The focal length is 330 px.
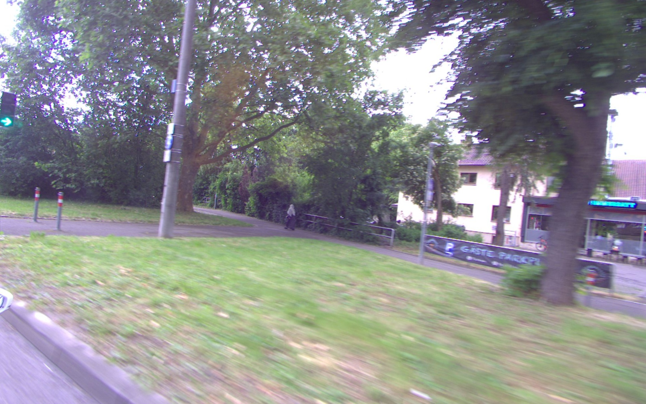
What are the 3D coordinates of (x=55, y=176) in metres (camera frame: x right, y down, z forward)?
(-14.62, -1.81, 18.03)

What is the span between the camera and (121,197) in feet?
63.9

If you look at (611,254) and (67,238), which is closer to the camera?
(67,238)

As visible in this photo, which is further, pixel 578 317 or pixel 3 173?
pixel 3 173

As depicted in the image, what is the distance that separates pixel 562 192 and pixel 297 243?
7.92 m

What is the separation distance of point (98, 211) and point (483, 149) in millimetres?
15094

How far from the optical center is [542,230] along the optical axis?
25.7 metres

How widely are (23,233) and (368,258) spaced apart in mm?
9005

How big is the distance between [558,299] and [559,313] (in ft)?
3.23

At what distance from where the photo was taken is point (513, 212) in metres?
27.9

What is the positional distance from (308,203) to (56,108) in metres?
14.6

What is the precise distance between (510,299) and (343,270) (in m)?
3.67

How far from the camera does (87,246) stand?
642 cm

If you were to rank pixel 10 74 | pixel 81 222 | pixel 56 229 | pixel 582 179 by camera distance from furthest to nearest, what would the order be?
pixel 10 74 > pixel 81 222 > pixel 56 229 > pixel 582 179

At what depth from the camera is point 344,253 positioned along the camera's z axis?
10900 millimetres

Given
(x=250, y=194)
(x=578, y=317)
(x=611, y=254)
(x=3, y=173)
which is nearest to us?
(x=578, y=317)

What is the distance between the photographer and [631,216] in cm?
2242

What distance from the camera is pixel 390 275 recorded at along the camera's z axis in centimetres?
808

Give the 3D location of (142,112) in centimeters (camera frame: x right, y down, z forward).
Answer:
(-1112, -579, 2033)

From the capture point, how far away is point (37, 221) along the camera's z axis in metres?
10.1

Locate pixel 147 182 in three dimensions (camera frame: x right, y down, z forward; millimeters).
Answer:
(-9750, -1479, 18283)

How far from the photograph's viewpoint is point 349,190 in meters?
19.4

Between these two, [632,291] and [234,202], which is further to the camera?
[234,202]
